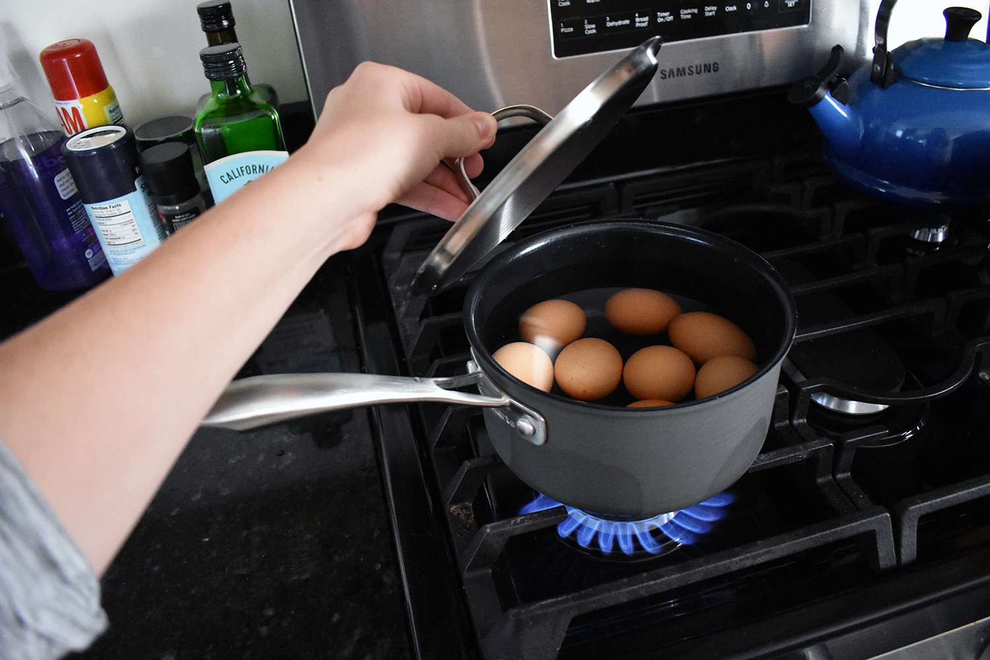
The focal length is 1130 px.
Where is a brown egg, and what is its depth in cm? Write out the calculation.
Pixel: (709, 336)
Opposite edges: (667, 328), (756, 347)
Size in the image = √((756 − 667)² + (347 − 328)²) = 91 px
Actual size ≈ 5.9 cm
Depth = focal length × actual size / size in the image = 1130 × 5.9 / 91 = 73.3 cm
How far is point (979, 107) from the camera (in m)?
0.835
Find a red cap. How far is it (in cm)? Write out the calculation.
Pixel: (73, 69)
Opposite edges: (47, 47), (101, 91)
Size in the image = √((101 − 47)² + (91 − 47)²) = 70 px
Actual size ≈ 5.4 cm
Depth = focal length × actual size / size in the image = 1130 × 5.4 / 70 = 87.2 cm
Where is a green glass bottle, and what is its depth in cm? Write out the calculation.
Pixel: (235, 125)
Opposite edges: (225, 43), (243, 184)
Size in the image = √((243 − 225)² + (184 − 43)²) = 142 px
Actual size ≈ 11.1 cm
Depth = focal length × actual size / size in the image = 1130 × 11.1 / 142 = 88.3 cm
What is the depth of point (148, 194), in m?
0.886
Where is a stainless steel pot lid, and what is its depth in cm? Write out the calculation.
Pixel: (538, 167)
Opposite edges: (416, 292), (659, 39)
Size in the image = √((659 − 416)² + (292 − 39)²) = 351 px
Actual size ≈ 19.4 cm
Depth = focal length × actual size / size in the image = 1130 × 19.4 / 351 = 62.5 cm
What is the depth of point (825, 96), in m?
0.864
